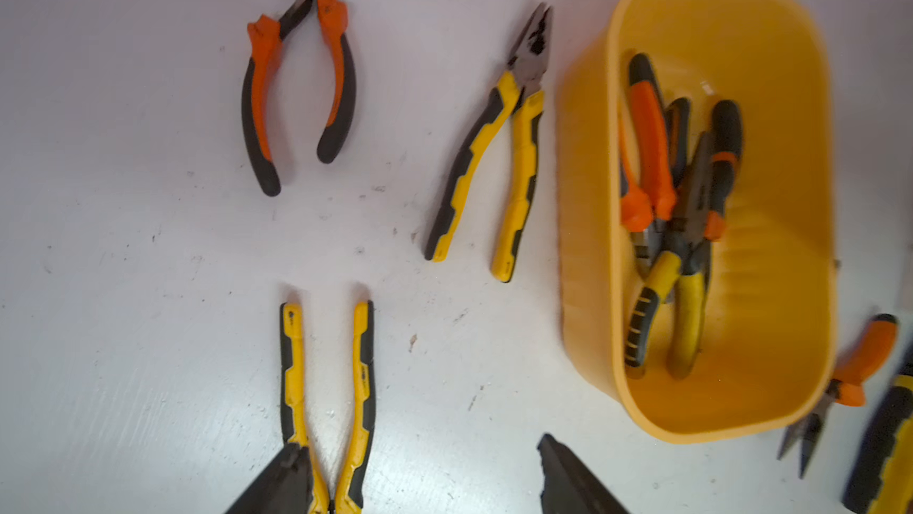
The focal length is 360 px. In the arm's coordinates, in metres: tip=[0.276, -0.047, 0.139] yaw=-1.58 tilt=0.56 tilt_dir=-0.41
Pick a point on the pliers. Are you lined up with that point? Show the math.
Pliers: at (267, 33)
Where the gripper would land: (375, 362)
Offset right in the picture ≈ -0.061 m
Offset up in the picture ≈ 0.170 m
Picture right, in the arm's axes = (cos(yaw), sin(yaw)) = (cos(-1.58), sin(-1.58)) = (-0.009, -1.000)
Picture up, in the arm's axes = (-sin(yaw), cos(yaw)) = (1.000, -0.009)
Move = offset right × picture right + offset up × picture up = -0.061 × (-0.009, -1.000) + 0.170 × (1.000, -0.009) = (0.171, 0.059) m
Target = tip + move = (0.276, -0.047) + (0.171, 0.059) = (0.447, 0.012) m
Length of the move = √(0.171² + 0.059²) = 0.181 m
Lined up (within 0.02 m)? 0.181 ≥ 0.02, so no
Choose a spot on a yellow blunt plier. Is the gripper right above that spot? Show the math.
Yellow blunt plier: at (341, 510)
Where the gripper would land: (375, 362)
Offset right in the picture ≈ -0.019 m
Offset up in the picture ≈ -0.077 m
Picture right, in the arm's axes = (cos(yaw), sin(yaw)) = (cos(-1.58), sin(-1.58)) = (-0.009, -1.000)
Picture up, in the arm's axes = (-sin(yaw), cos(yaw)) = (1.000, -0.009)
Move = offset right × picture right + offset up × picture up = -0.019 × (-0.009, -1.000) + (-0.077) × (1.000, -0.009) = (-0.077, 0.020) m
Target = tip + move = (0.276, -0.047) + (-0.077, 0.020) = (0.199, -0.027) m
Length of the move = √((-0.077)² + 0.020²) = 0.080 m
Lined up (within 0.02 m)? 0.080 ≥ 0.02, so no
